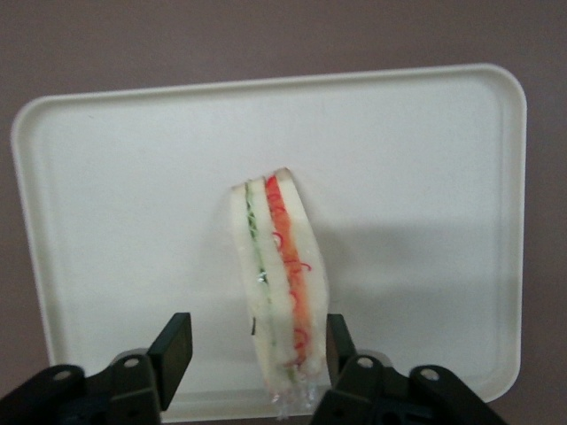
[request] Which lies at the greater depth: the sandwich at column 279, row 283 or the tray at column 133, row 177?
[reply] the tray
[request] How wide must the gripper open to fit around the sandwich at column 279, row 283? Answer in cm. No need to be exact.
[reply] 5 centimetres
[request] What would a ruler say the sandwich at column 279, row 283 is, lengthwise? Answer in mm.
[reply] 145 millimetres
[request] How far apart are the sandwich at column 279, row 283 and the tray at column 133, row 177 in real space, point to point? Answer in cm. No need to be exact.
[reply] 15 centimetres
